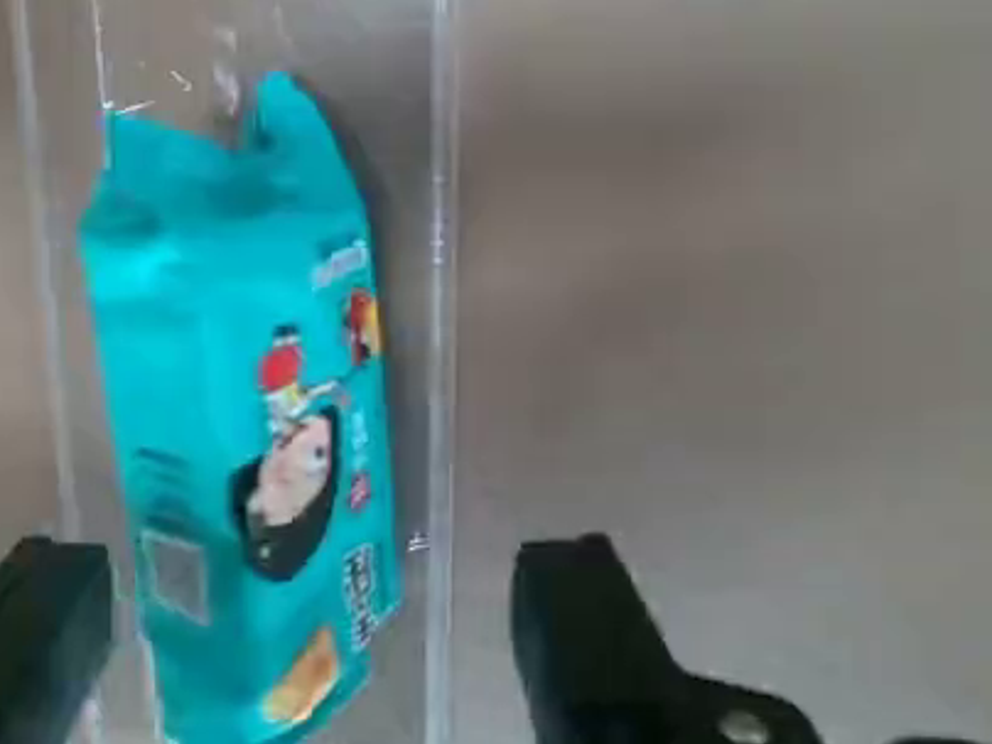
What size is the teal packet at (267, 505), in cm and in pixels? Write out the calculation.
Actual span ≈ 11.2 cm
Opposite edges: (209, 141), (304, 738)
Span in pixels = sqrt((304 - 209)^2 + (738 - 141)^2) = 605 px
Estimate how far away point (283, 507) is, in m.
0.164
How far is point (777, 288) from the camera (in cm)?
18.6
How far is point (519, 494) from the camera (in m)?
0.206
